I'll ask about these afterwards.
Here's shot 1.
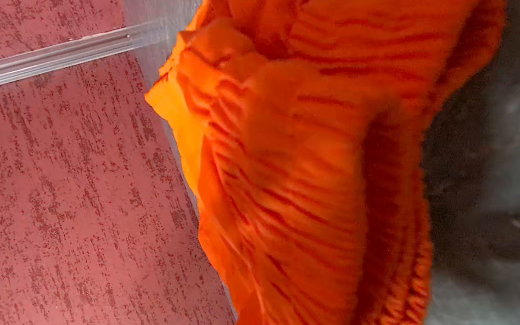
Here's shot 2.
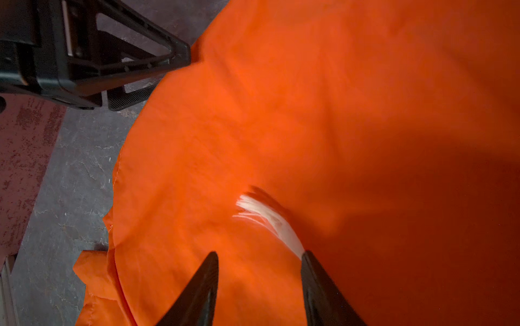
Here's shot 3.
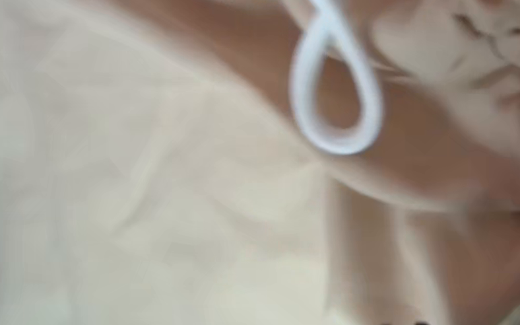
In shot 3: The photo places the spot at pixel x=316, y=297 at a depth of 151 millimetres.
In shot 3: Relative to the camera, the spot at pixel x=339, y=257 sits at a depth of 134 millimetres.
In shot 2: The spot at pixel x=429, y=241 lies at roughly 89 millimetres from the camera.
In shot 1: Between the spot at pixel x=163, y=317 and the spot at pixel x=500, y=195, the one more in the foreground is the spot at pixel x=500, y=195.
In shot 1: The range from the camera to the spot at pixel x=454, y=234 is 101 millimetres.
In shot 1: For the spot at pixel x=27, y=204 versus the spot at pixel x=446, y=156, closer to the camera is the spot at pixel x=446, y=156.
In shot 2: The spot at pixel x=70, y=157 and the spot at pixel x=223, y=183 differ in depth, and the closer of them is the spot at pixel x=223, y=183.
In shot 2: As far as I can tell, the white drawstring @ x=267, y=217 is 126 millimetres from the camera.
